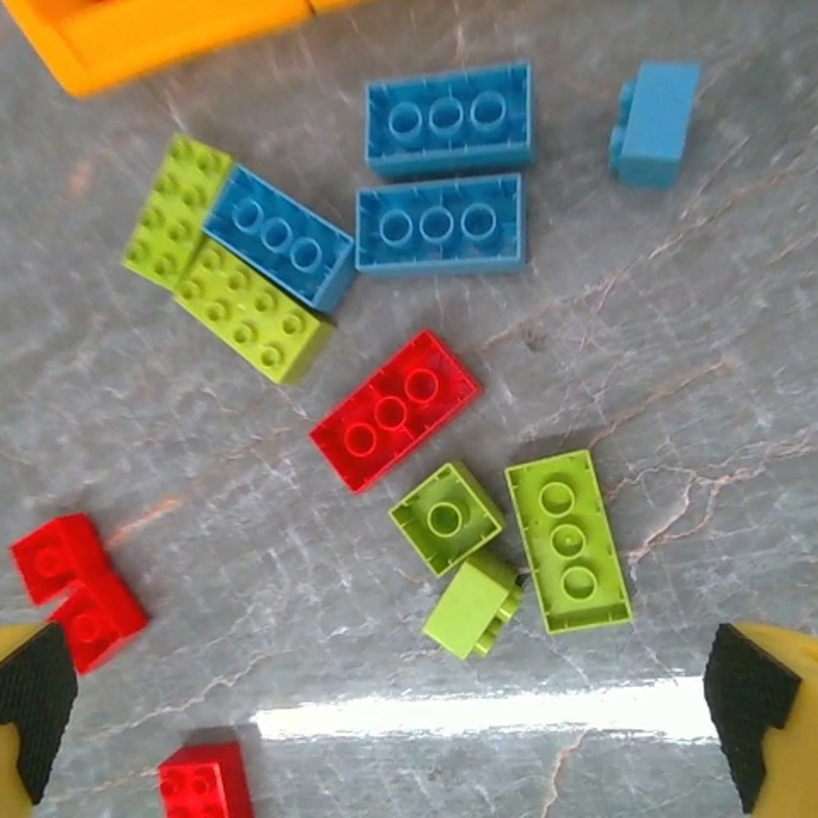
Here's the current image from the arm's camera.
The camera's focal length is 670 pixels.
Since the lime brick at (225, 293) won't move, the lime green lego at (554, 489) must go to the left in the image to meet it.
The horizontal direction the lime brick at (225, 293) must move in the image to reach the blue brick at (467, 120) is right.
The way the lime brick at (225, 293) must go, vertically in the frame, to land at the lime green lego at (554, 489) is down.
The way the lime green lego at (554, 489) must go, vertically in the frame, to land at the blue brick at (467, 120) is up.
